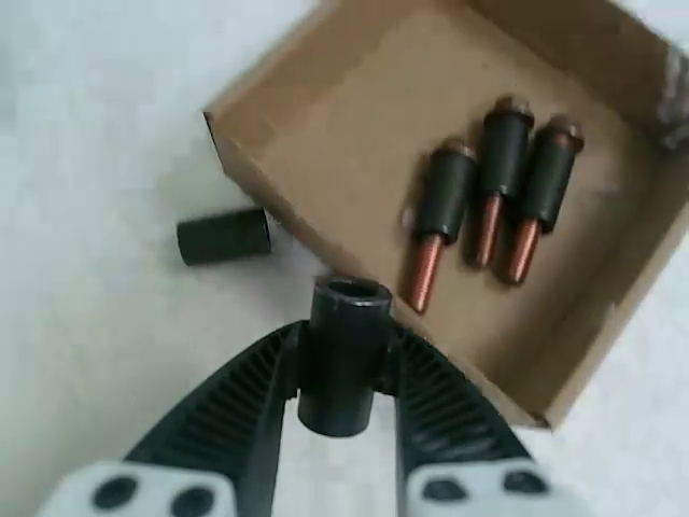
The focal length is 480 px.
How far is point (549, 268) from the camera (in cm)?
21.6
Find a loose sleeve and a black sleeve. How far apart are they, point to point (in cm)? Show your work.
Loose sleeve: pixel (223, 236), depth ~ 19.4 cm
Black sleeve: pixel (345, 367), depth ~ 11.9 cm
Gap across the image ~ 6.2 cm
Depth gap = 19.4 - 11.9 = 7.5 cm
Distance = sqrt(gap across the image**2 + depth gap**2) = sqrt(6.2**2 + 7.5**2) = 9.7 cm
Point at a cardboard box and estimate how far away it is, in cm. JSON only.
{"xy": [250, 162], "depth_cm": 17.1}
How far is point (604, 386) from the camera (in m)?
0.215
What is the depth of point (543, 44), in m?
0.236
